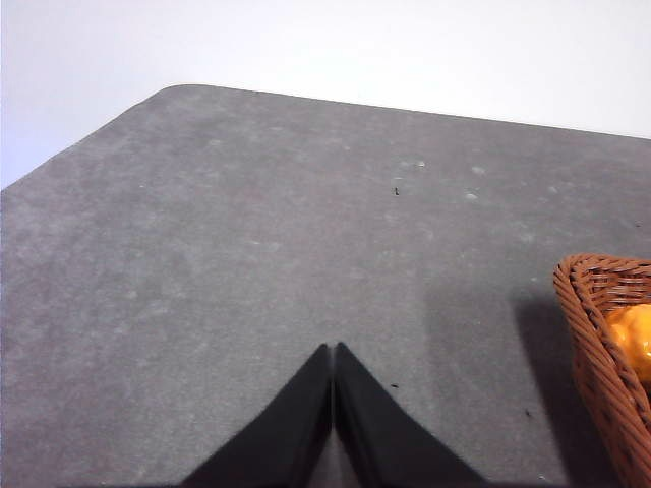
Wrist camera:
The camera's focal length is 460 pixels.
What's the z-distance of the spot at pixel (205, 412) from the camera, in inches? Use a full sentence. The range from the camera to the spot at pixel (205, 412) is 9.5 inches.
Range to the spot at pixel (396, 34), in inches? Use a full sentence. From the lens, the spot at pixel (396, 34) is about 26.4 inches away.
Which is closest to the camera between the spot at pixel (171, 453) and the spot at pixel (379, 80)? Use a full sentence. Of the spot at pixel (171, 453) and the spot at pixel (379, 80), the lower depth value goes to the spot at pixel (171, 453).
Distance of the spot at pixel (315, 73) from the lens, in inches? Use a full sentence. The distance from the camera to the spot at pixel (315, 73) is 27.9 inches.
What's the z-distance of the spot at pixel (387, 409) from the camera, in inches? Use a full sentence. The distance between the camera and the spot at pixel (387, 409) comes out to 3.6 inches.
